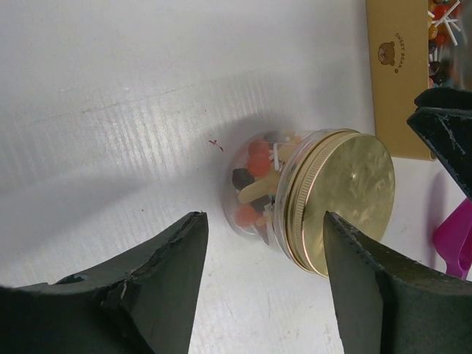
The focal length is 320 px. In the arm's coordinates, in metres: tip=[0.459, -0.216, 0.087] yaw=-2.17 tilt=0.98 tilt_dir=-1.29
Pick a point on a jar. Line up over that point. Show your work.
Jar: pixel (305, 173)
Going straight down, the gripper lands at: (198, 198)
Offset right in the picture ≈ 0.018 m
Offset up in the picture ≈ 0.020 m
Picture right, in the arm's axes = (cos(yaw), sin(yaw)) = (cos(-2.17), sin(-2.17)) = (-0.564, -0.826)
Picture up, in the arm's axes = (-sin(yaw), cos(yaw)) = (0.826, -0.564)
Move = offset right * picture right + offset up * picture up = 0.018 * (-0.564, -0.826) + 0.020 * (0.826, -0.564) = (0.006, -0.026) m
Target = tip + move = (0.459, -0.216) + (0.006, -0.026) = (0.465, -0.242) m
Length of the move = sqrt(0.006^2 + (-0.026)^2) = 0.027 m
Already lined up (within 0.02 m)? 0.027 >= 0.02, so no
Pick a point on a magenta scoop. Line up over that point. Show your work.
Magenta scoop: pixel (455, 235)
Going straight down, the gripper lands at: (198, 198)
Offset right in the picture ≈ 0.325 m
Offset up in the picture ≈ -0.091 m
Picture right, in the arm's axes = (cos(yaw), sin(yaw)) = (cos(-2.17), sin(-2.17)) = (-0.564, -0.826)
Picture up, in the arm's axes = (-sin(yaw), cos(yaw)) = (0.826, -0.564)
Move = offset right * picture right + offset up * picture up = 0.325 * (-0.564, -0.826) + (-0.091) * (0.826, -0.564) = (-0.258, -0.217) m
Target = tip + move = (0.459, -0.216) + (-0.258, -0.217) = (0.201, -0.433) m
Length of the move = sqrt((-0.258)^2 + (-0.217)^2) = 0.337 m
Already lined up (within 0.02 m)? 0.337 >= 0.02, so no
